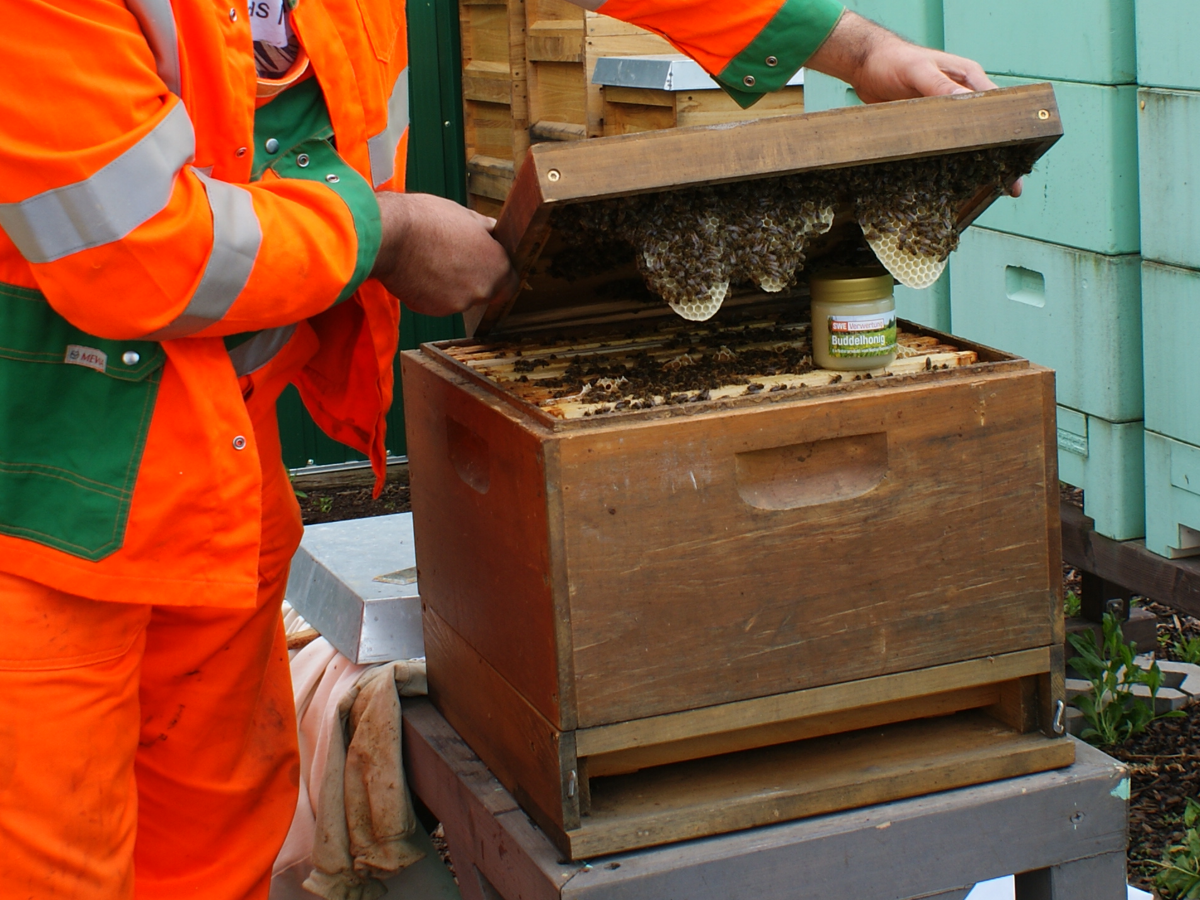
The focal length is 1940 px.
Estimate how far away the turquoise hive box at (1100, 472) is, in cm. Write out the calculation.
Edges: (1099, 417), (1099, 531)
True size ~ 22.9 cm
Apparent size = 531 - 417 = 114 px
Depth = focal length * true size / apparent size = 1940 * 22.9 / 114 = 389.7 cm
